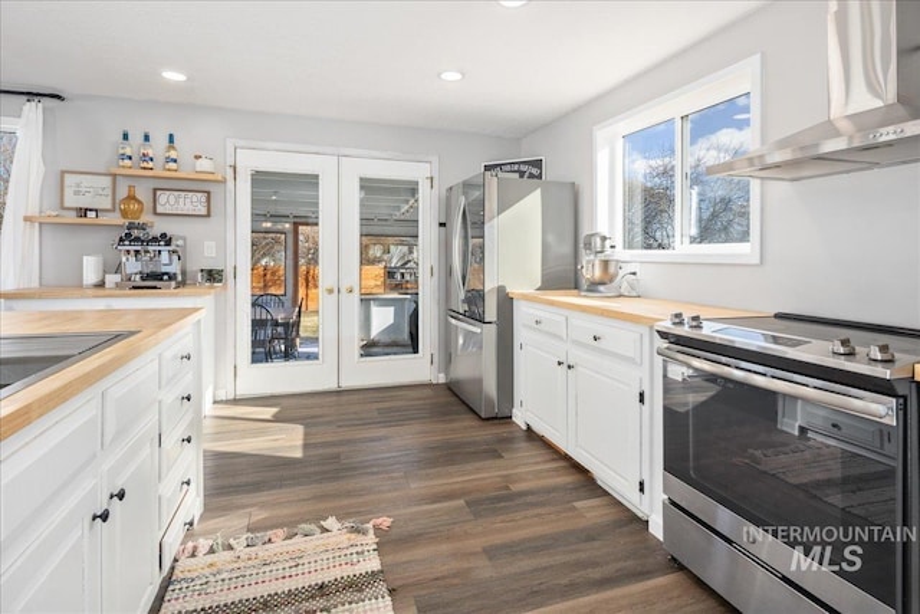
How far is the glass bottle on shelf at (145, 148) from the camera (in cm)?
381.8
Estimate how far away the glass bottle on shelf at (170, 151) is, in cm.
388.5
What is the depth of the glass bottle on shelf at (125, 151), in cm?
380.3
